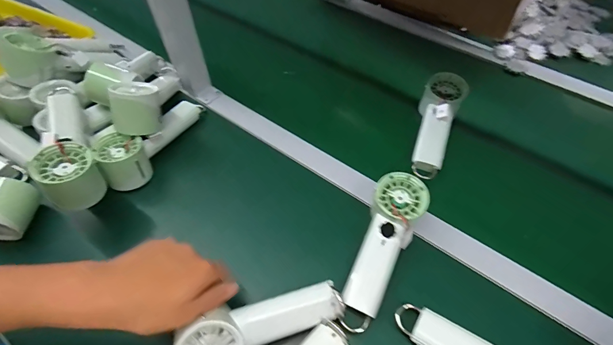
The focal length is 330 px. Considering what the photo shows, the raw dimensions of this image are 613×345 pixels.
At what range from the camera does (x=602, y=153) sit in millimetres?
589

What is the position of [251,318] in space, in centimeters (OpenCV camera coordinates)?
(-5.7, 15.2, 34.6)

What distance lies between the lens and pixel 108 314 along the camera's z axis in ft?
0.90

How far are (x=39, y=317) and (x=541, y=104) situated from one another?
80.6cm

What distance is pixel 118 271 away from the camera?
11.30 inches

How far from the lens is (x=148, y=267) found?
0.975 ft

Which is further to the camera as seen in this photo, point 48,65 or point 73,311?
point 48,65

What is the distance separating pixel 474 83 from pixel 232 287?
24.48 inches

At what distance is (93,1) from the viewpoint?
108.1 cm

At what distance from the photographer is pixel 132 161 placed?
454mm

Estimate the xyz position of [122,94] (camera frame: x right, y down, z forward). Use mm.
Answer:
(-253, -108, 457)

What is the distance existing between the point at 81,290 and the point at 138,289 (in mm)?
41

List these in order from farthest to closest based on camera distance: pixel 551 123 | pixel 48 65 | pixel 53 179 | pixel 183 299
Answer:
pixel 551 123, pixel 48 65, pixel 53 179, pixel 183 299

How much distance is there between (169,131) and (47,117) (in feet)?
0.54

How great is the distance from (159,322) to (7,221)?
0.939 feet

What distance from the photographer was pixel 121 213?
523mm

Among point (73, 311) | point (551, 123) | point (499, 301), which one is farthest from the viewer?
point (551, 123)

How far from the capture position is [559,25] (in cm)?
70.4

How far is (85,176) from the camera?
394mm

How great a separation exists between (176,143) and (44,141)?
0.17 m

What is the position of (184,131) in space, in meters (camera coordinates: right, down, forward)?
(-0.200, -0.068, 0.548)

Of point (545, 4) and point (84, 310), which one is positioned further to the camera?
point (545, 4)

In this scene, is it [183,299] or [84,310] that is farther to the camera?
[183,299]
